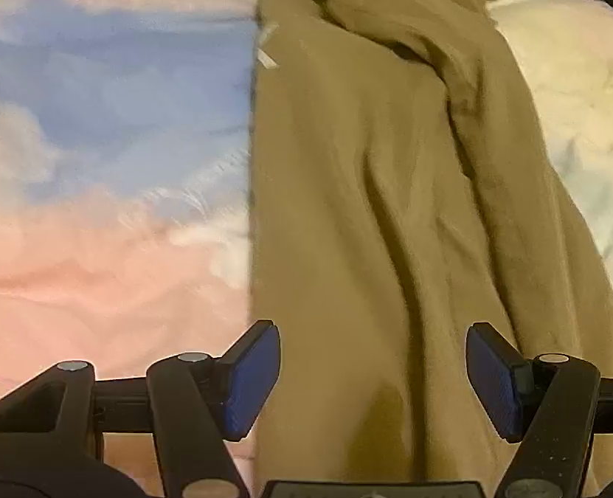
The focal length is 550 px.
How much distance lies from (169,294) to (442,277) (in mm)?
129

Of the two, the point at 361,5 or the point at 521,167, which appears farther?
the point at 361,5

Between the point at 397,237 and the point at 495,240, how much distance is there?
0.061 metres

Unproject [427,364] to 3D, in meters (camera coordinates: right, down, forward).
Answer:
(0.050, 0.049, 0.225)

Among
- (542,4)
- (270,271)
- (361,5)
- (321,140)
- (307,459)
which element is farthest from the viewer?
(542,4)

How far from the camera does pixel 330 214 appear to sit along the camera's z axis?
273 millimetres

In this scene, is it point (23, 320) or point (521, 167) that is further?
point (521, 167)

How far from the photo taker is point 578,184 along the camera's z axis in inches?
14.41

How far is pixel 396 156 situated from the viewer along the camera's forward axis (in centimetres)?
31.1

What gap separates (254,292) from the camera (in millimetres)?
239

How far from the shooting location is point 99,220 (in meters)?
0.242

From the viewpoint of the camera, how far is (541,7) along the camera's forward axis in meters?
0.571

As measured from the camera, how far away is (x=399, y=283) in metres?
0.256

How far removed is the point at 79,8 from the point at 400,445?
1.113 feet

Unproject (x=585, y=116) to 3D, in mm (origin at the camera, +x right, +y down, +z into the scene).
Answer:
(246, -115, 436)

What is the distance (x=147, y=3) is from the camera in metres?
0.364

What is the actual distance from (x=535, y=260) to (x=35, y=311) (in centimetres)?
24.3

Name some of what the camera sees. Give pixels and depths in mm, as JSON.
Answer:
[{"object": "tan garment", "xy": [392, 160], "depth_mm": 306}, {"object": "pastel bedspread", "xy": [1, 145], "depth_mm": 252}]
